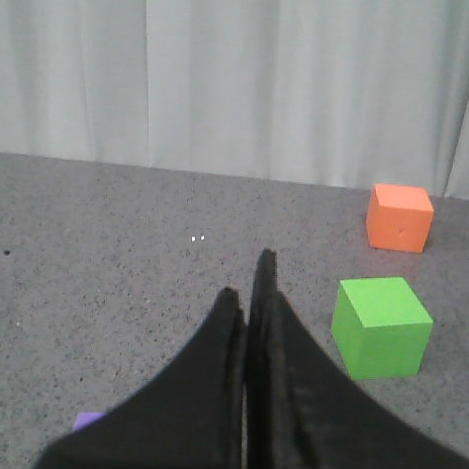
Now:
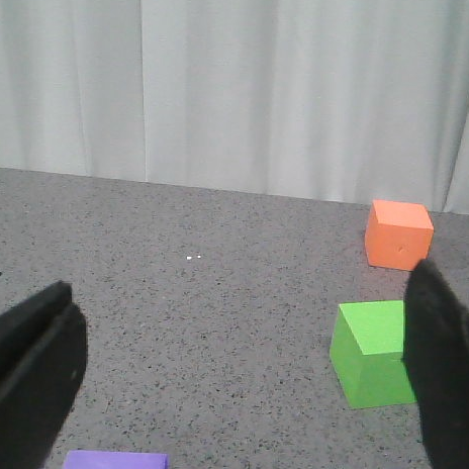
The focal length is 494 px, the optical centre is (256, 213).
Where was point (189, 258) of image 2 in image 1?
[193, 239]
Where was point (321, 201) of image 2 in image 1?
[323, 186]
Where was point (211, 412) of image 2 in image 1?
hidden
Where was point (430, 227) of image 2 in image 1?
[430, 210]
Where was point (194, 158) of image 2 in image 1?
[198, 143]
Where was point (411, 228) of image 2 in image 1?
[412, 211]
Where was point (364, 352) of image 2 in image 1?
[365, 325]
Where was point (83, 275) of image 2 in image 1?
[89, 254]
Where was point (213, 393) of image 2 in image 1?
hidden
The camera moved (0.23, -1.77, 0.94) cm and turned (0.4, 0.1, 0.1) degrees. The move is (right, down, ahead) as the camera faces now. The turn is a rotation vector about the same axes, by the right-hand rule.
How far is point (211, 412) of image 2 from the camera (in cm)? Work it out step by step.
Match in image 1: hidden, so can't triangulate
Depth by eye ≈ 39.9 cm
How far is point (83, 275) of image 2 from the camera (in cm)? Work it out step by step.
Match in image 1: (89, 254)
Lens distortion: small
Without the rotation = (89, 254) rotated by (-0.4, -0.1, -0.1) degrees = (88, 258)
Parallax in y = 258 - 275 = -17 px
Pixels from centre = 258 - 213 = 45 px
Depth = (focal length × move down - pixels from centre × move ahead) / parallax = (494 × (-1.77) - 45 × 0.94) / (-17) = (-874.38 - 42.3) / (-17) = -916.68 / (-17) = 53.9 cm
